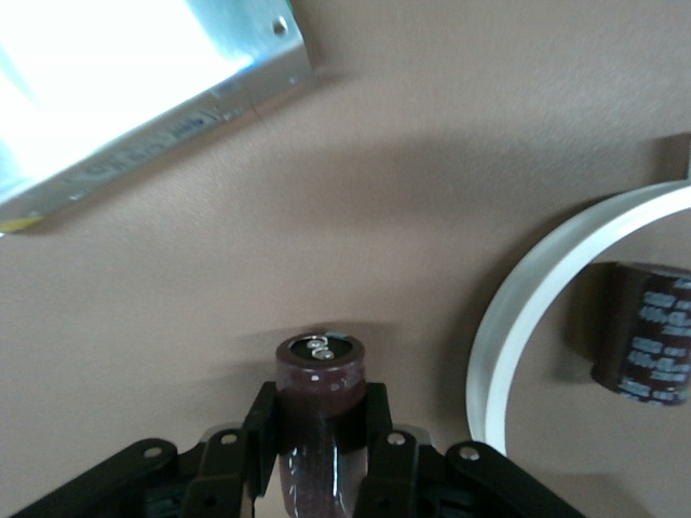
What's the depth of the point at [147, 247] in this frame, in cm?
~15.8 cm
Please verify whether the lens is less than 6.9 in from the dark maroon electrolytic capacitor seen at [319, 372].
Yep
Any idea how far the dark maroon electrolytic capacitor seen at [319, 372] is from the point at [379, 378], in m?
~0.048 m
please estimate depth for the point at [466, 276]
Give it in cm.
~16.3 cm
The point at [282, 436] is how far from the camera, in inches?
~5.6 in
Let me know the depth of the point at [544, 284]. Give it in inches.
~5.5 in
